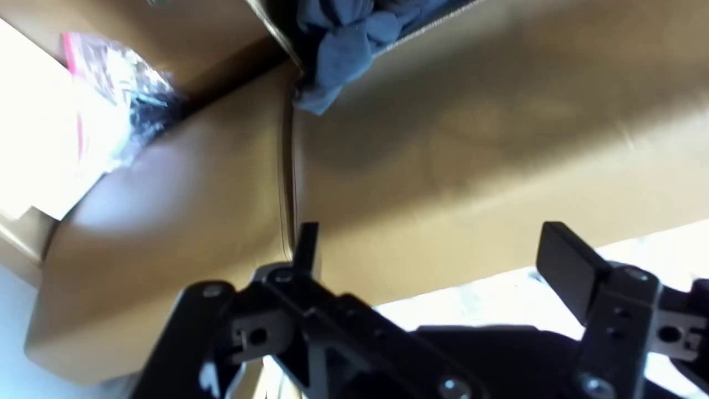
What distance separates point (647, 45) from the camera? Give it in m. 0.345
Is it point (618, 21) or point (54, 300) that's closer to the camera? point (618, 21)
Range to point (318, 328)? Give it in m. 0.091
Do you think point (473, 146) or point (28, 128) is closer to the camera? point (473, 146)
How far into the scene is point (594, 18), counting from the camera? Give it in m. 0.386
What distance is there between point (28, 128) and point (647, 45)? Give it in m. 0.953
